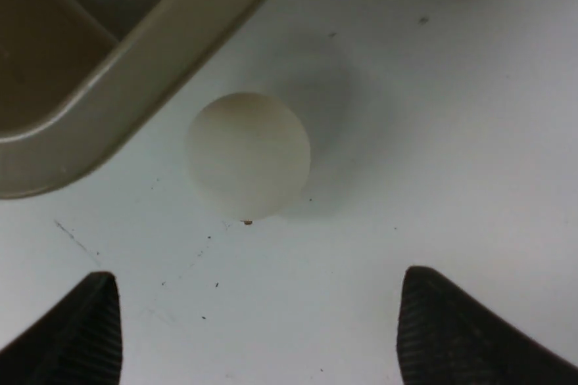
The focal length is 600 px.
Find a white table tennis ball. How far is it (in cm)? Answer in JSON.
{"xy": [246, 136], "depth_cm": 16.8}
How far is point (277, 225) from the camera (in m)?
0.206
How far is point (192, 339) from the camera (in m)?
0.212
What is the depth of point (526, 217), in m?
0.194
